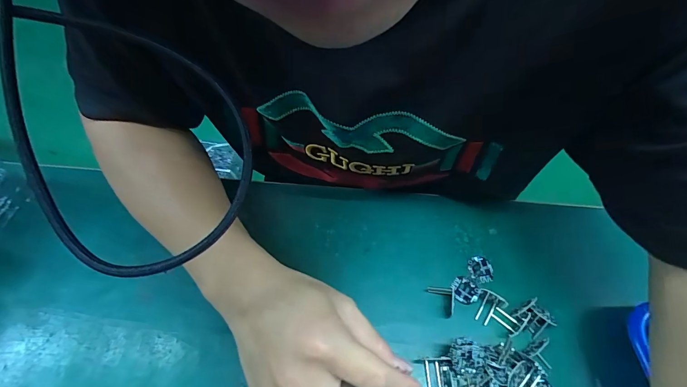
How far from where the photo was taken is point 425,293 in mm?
298

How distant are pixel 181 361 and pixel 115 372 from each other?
0.05 m

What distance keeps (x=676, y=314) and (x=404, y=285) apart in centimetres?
17.3

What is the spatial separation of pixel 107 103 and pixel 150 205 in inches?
3.66

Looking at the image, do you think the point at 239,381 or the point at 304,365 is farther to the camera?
the point at 239,381

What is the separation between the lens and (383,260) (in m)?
0.31

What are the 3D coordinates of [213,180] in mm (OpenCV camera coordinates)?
(-112, -12, 296)

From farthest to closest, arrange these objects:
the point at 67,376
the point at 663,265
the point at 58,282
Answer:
the point at 58,282, the point at 67,376, the point at 663,265

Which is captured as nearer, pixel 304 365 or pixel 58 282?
pixel 304 365

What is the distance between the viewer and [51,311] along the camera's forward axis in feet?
0.91

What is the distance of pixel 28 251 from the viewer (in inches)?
11.91

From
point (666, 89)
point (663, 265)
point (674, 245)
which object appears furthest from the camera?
point (663, 265)

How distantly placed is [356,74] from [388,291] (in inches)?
7.07

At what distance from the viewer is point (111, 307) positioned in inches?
11.12

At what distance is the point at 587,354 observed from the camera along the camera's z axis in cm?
28.0

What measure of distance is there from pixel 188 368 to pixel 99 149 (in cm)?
20.1

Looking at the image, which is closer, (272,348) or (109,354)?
(272,348)

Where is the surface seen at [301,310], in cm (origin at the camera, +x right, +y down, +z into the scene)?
(-2.5, 6.8, 20.0)

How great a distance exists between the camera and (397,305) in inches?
11.40

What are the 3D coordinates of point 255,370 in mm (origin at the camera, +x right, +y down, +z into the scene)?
(-52, 105, 203)

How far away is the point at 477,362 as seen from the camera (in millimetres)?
251

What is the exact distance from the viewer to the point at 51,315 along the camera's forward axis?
276 millimetres

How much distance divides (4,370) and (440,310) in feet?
1.11
